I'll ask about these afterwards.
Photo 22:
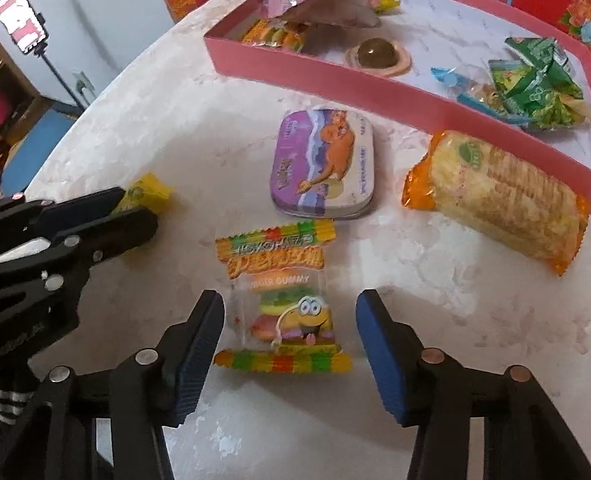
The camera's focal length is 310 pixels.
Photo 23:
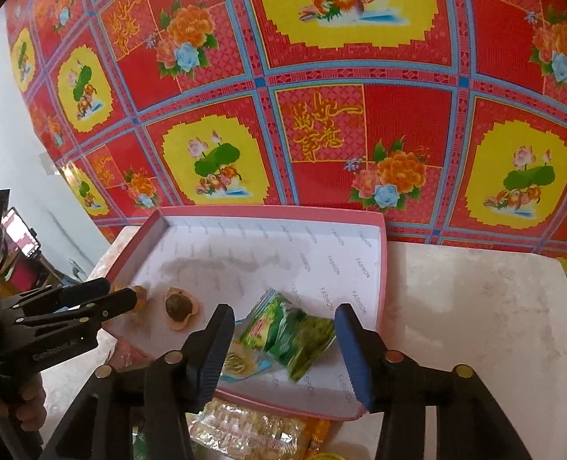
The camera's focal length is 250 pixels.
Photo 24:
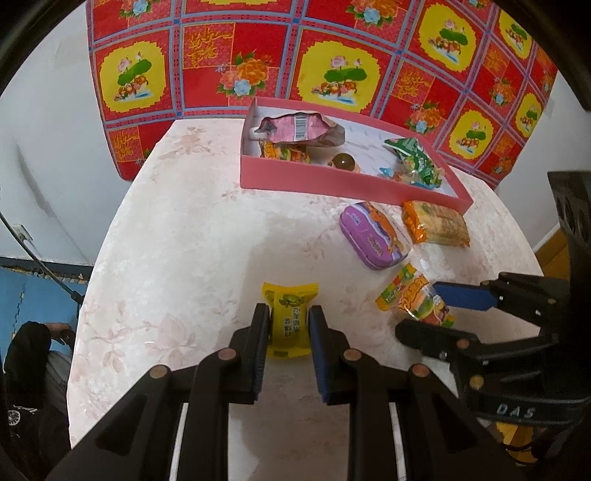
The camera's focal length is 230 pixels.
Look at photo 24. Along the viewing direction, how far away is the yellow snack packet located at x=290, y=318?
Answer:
4.6 in
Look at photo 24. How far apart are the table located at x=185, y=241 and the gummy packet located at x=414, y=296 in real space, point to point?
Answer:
6.4 in
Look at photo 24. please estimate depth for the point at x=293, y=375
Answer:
4.5 in
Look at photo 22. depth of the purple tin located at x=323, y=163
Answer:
5.4 in
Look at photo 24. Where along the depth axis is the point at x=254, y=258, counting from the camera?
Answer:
6.0 in
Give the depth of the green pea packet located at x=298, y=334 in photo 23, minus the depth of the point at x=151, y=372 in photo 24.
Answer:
3.4 in
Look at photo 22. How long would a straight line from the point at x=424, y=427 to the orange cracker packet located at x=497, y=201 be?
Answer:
4.0 in
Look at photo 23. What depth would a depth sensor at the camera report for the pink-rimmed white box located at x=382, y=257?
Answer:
7.3 in
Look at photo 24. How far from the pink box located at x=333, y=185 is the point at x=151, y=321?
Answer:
6.9 in
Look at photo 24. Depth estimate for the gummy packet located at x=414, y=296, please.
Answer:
5.1 in
